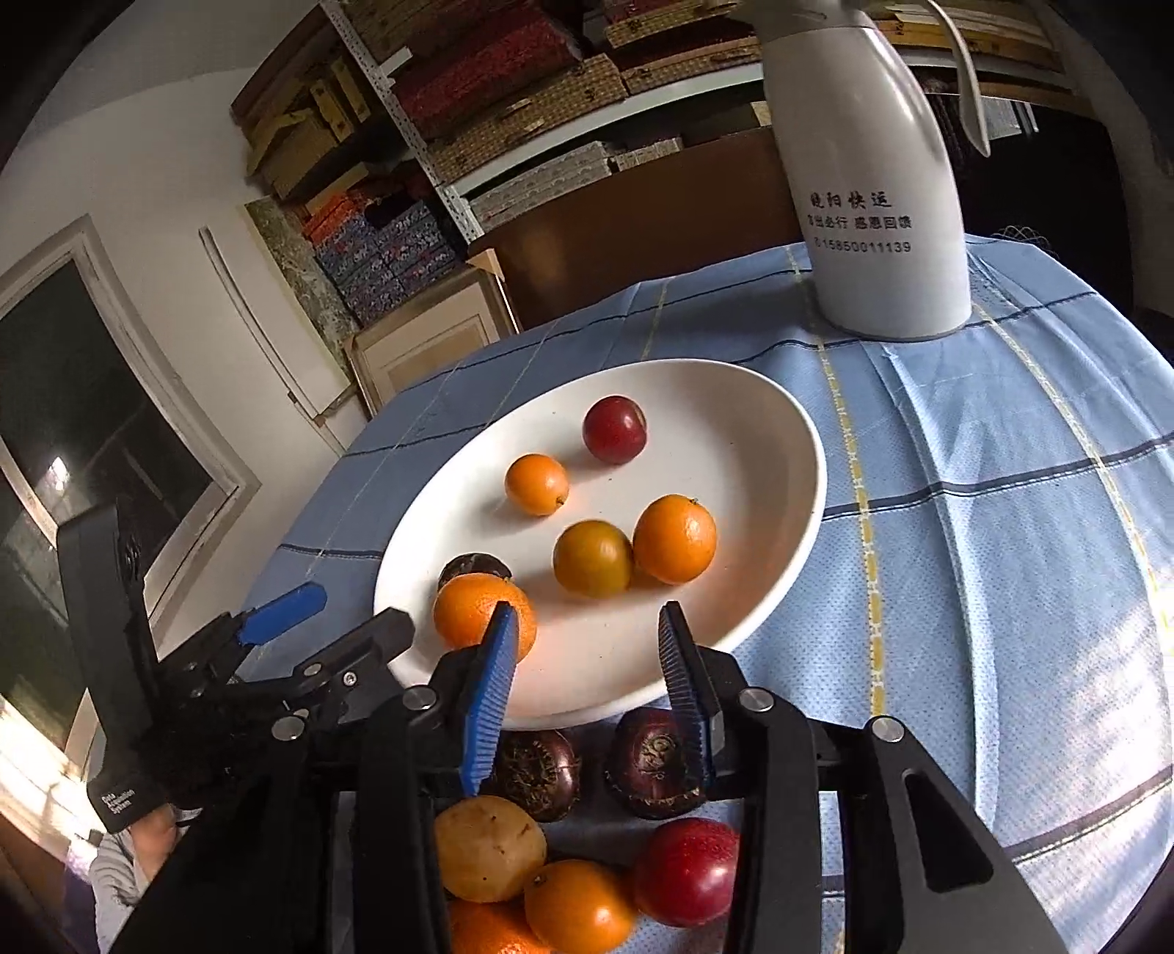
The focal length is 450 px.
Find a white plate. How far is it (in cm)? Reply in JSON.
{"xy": [731, 442], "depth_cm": 25.0}
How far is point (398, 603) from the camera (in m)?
0.241
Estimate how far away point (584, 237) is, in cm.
100.6
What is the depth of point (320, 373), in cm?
130.4
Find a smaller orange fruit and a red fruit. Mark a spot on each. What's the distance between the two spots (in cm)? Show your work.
Smaller orange fruit: at (536, 478), depth ≈ 26.1 cm
Red fruit: at (613, 425), depth ≈ 26.3 cm
Difference in the image plane ≈ 5.5 cm
Depth difference = 26.3 − 26.1 = 0.2 cm
Distance = √(difference in the image plane² + depth difference²) = √(5.5² + 0.2²) = 5.5 cm
